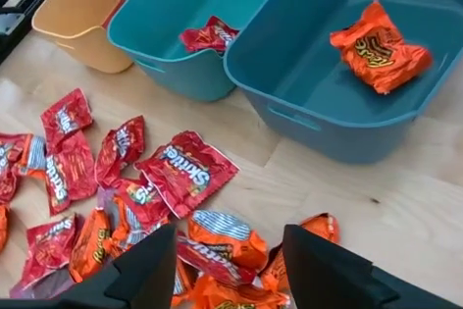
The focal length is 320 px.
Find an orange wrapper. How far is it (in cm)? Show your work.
Pixel: (386, 62)
Edge pixels: (353, 24), (409, 80)
Apparent size = √((409 − 353)² + (80 − 24)²) = 79 px
True size ≈ 6.5 cm
Depth = focal length × true size ÷ apparent size = 320 × 6.5 ÷ 79 = 26.3 cm
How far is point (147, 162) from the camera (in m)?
0.31
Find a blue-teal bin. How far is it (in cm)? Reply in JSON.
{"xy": [312, 101], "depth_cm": 29.0}
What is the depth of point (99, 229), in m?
0.30
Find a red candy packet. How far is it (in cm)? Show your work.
Pixel: (187, 170)
Edge pixels: (159, 191), (212, 147)
Apparent size = √((212 − 159)² + (191 − 147)²) = 69 px
True size ≈ 6.7 cm
Depth = focal length × true size ÷ apparent size = 320 × 6.7 ÷ 69 = 31.1 cm
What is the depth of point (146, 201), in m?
0.29
